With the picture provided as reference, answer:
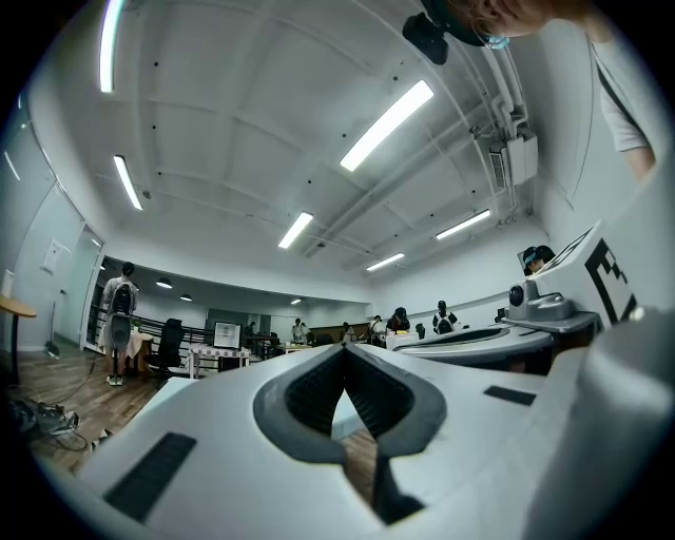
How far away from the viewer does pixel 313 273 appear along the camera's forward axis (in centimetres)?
477.4

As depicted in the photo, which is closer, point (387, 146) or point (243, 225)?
point (387, 146)

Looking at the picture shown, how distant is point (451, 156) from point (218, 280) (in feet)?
16.998

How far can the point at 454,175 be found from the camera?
90.81 inches

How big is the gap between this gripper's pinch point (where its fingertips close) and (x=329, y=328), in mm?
6413

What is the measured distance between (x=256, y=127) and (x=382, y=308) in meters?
5.784

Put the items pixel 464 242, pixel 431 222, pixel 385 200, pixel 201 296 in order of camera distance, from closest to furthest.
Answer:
pixel 385 200, pixel 431 222, pixel 464 242, pixel 201 296

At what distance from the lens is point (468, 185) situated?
2.404 meters

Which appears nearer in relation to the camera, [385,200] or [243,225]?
[385,200]

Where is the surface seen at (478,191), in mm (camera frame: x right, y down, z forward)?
(2897, -1579, 2509)

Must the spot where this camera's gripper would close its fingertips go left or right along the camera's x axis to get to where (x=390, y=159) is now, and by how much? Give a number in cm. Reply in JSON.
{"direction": "right", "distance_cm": 81.4}

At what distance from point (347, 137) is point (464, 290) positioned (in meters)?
4.394

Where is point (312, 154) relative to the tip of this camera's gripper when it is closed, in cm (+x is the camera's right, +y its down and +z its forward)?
(-41.0, -175.8, 199.2)

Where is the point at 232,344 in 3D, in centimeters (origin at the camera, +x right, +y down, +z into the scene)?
(-189.5, 137.8, 235.8)

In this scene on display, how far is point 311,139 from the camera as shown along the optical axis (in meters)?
1.950

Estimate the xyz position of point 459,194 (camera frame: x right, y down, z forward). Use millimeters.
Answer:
(2481, -1501, 2672)

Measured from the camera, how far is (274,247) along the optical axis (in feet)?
13.913

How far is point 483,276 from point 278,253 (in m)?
5.496

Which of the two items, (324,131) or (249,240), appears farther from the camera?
(249,240)

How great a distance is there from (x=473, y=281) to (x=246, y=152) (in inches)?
222.51

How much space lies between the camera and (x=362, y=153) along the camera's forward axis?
1.488 m

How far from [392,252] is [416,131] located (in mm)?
3135

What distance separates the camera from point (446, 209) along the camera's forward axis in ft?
10.042

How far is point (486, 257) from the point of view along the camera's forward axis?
322.9 centimetres

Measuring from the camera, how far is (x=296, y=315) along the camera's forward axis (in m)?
6.024

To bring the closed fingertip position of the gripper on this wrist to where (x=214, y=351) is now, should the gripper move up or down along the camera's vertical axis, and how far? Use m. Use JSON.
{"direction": "down", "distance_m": 1.249}

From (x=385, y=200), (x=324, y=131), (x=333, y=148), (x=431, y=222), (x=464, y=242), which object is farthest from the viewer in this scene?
(x=464, y=242)
